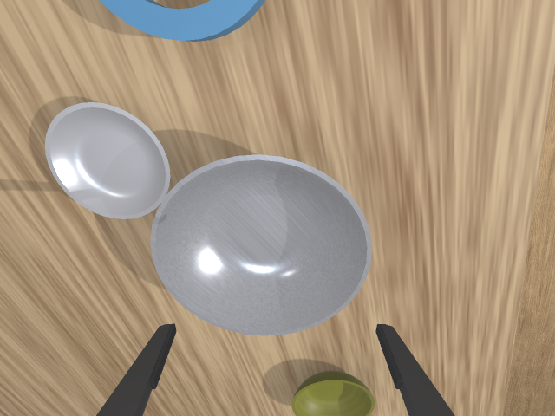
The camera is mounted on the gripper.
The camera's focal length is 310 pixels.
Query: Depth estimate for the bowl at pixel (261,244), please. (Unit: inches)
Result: It's about 9.2 inches away.
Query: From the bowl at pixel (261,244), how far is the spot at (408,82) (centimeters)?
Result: Around 14.6 centimeters.
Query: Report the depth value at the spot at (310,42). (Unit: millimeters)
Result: Approximately 174 millimeters.
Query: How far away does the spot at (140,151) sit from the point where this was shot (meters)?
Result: The spot at (140,151) sits about 0.202 meters away.
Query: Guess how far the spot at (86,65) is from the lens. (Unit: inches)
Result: Looks like 7.2 inches.
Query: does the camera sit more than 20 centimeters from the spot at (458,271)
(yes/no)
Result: Yes.
